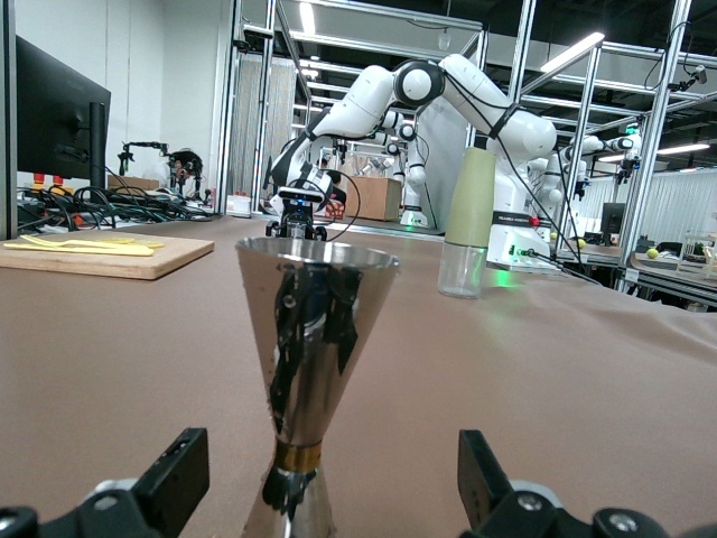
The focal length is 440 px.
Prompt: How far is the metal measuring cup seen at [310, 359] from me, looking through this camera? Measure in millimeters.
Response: 118 mm

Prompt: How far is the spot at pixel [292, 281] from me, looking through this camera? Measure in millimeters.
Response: 110 mm

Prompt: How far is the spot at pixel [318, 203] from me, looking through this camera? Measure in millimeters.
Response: 1035 mm

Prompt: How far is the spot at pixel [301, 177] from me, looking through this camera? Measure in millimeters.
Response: 1018 mm

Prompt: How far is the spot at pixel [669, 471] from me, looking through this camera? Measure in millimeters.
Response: 246 mm

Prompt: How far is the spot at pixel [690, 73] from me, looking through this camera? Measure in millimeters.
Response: 1749 mm

